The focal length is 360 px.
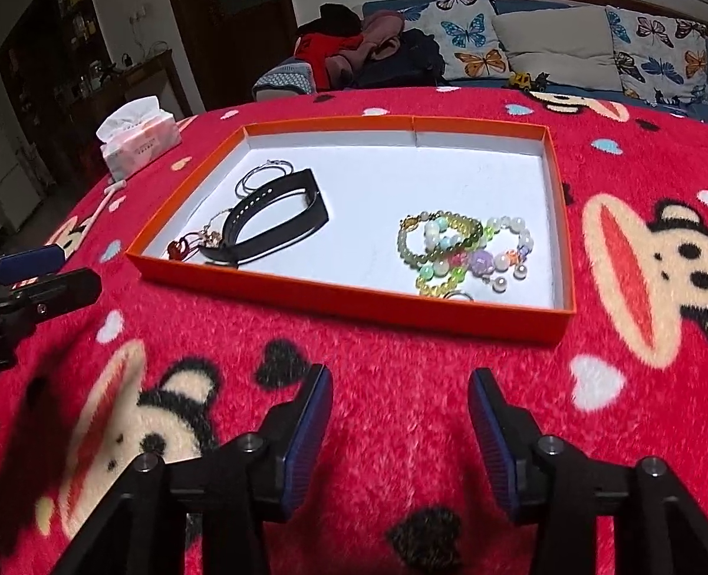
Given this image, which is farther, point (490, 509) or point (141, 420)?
point (141, 420)

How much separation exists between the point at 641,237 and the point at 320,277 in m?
0.222

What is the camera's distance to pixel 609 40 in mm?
1060

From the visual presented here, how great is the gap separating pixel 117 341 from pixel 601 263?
0.337 metres

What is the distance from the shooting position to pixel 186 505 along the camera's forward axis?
6.8cm

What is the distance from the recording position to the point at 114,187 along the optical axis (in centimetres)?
42.1

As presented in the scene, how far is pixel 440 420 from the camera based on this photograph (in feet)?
0.508

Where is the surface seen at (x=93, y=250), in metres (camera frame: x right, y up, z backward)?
(-0.295, 0.038, -0.328)

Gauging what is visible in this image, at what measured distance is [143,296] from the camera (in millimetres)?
252

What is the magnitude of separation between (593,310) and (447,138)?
7.59 inches

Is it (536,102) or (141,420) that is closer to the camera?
(141,420)

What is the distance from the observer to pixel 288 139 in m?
0.342

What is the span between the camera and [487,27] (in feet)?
4.105

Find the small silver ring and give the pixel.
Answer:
(458,294)

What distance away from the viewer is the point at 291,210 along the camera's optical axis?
10.85 inches

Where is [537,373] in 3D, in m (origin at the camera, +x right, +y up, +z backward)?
(0.089, -0.043, -0.157)

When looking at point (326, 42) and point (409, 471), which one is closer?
point (409, 471)

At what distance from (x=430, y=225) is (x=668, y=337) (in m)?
0.164
